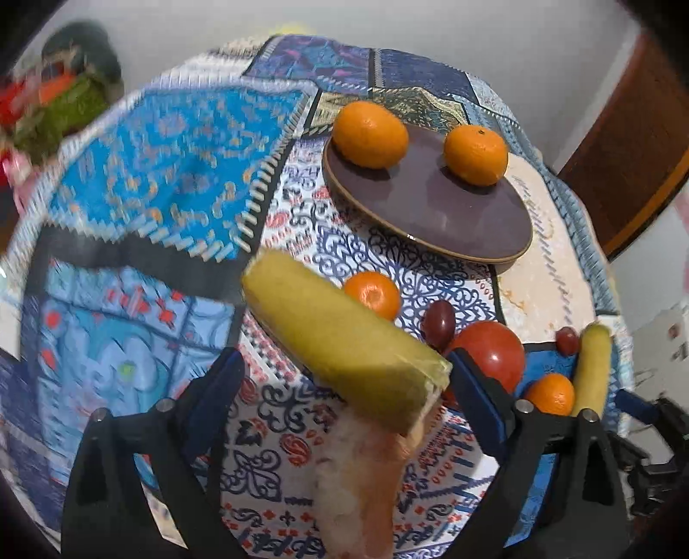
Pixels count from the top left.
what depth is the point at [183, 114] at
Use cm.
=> Approx. 19.4cm
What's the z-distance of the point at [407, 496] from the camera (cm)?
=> Approx. 9.6cm
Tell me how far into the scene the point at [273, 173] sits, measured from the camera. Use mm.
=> Approx. 188mm
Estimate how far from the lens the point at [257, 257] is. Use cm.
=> Approx. 13.0cm
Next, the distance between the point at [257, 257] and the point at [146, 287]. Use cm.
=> Approx. 7.1cm
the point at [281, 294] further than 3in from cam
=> Yes
